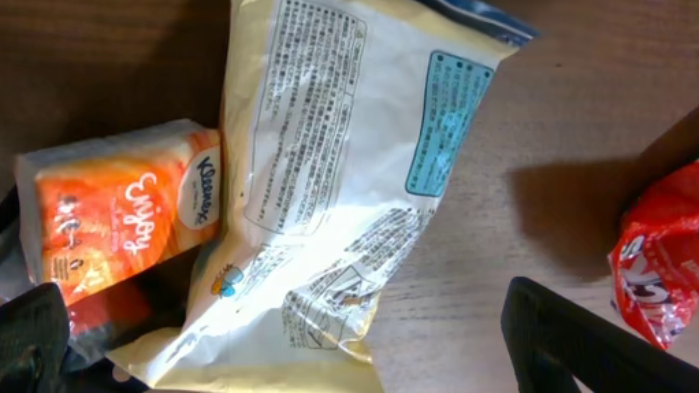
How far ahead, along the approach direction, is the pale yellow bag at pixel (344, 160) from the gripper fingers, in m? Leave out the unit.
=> 0.075
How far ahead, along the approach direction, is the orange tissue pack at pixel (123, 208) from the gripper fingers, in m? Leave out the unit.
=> 0.060
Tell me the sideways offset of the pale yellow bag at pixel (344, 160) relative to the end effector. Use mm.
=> right: 22
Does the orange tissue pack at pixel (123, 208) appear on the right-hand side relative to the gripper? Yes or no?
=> No
